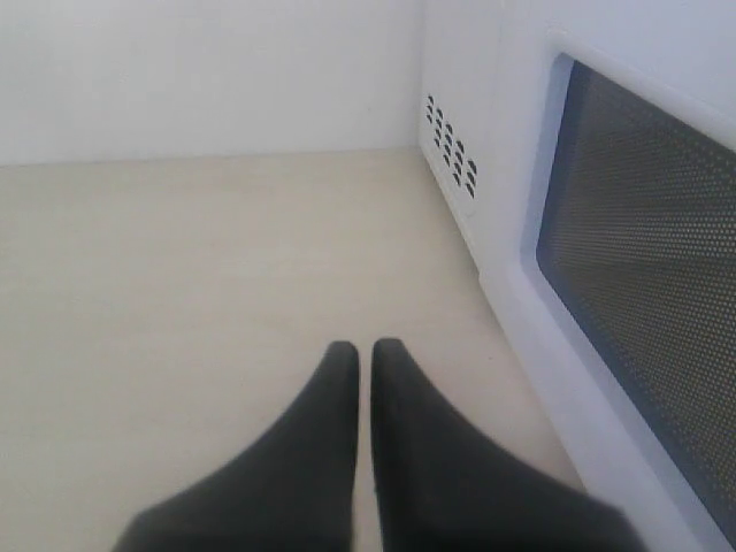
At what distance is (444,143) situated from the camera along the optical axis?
1.737 feet

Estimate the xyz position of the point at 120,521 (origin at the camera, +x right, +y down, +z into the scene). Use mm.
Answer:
(-123, 135, 286)

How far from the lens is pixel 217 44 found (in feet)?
1.87

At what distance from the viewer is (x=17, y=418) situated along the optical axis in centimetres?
33.9

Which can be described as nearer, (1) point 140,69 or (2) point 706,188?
(2) point 706,188

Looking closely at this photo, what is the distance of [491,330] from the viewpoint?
0.41m

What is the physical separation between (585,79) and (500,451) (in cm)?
24.8

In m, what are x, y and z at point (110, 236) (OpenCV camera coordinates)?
(-0.226, -0.013, 0.506)

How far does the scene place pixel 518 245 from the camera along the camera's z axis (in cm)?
36.0

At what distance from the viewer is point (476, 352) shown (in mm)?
389

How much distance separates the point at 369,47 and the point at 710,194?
449 millimetres

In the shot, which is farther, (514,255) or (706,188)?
(514,255)

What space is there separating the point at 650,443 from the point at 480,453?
222mm

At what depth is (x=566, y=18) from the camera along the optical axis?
27.6cm

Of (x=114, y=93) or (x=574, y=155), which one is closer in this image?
(x=574, y=155)

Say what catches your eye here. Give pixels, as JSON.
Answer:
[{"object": "door", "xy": [644, 277]}]

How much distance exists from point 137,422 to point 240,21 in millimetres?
395

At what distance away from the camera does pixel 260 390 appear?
14.13 inches
